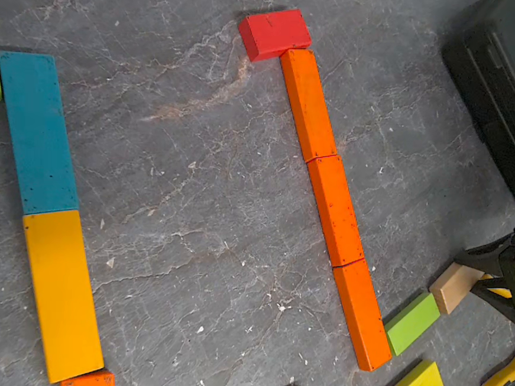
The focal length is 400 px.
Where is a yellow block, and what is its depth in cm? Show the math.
Pixel: (60, 276)
Opposite edges: (50, 213), (76, 375)
Size in pixels = √((76 − 50)² + (375 − 213)²) = 164 px
True size ≈ 8.9 cm
Distance = focal length × true size ÷ size in pixels = 400 × 8.9 ÷ 164 = 21.7 cm
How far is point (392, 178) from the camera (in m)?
0.404
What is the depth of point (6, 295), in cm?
22.6
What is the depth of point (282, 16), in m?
0.336
